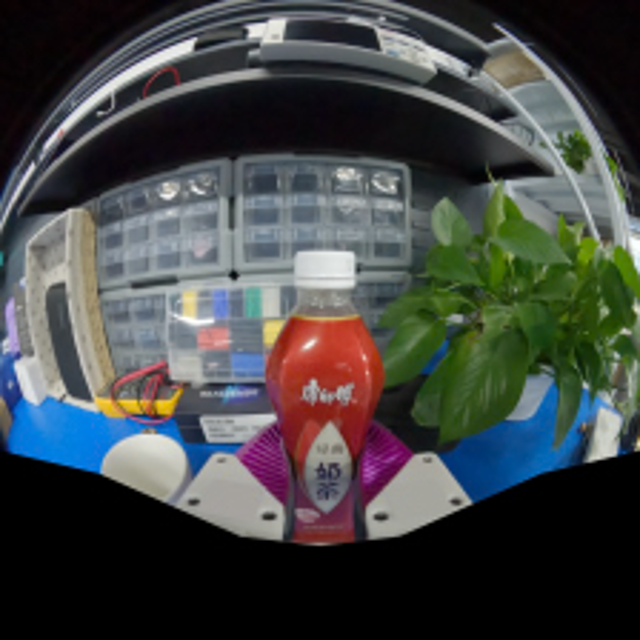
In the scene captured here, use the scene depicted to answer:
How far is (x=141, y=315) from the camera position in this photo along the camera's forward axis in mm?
346

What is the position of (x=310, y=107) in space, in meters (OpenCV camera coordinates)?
(-0.016, -0.298, 0.254)

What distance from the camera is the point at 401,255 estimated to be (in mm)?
383

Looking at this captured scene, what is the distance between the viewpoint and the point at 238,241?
13.38 inches

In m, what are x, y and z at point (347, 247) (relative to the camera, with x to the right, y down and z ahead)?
(0.039, -0.109, 0.369)

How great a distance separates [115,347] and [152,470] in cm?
32.0

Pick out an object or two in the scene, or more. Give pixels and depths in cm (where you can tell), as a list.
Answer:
- plastic bottle (324, 387)
- leafy green plant (515, 315): 14.7 cm

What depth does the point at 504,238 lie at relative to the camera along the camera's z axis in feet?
0.612

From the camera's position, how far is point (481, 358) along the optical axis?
16.4 centimetres

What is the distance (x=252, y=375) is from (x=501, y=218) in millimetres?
378

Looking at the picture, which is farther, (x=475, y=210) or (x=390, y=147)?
(x=475, y=210)

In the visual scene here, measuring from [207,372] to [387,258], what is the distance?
0.320 m

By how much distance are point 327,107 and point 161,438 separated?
43.7 cm

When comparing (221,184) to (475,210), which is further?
(475,210)

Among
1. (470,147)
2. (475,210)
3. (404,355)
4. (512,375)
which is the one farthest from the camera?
(475,210)

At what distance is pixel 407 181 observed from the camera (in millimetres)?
351

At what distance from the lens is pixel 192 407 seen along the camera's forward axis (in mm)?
271

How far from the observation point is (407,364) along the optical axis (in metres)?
0.226
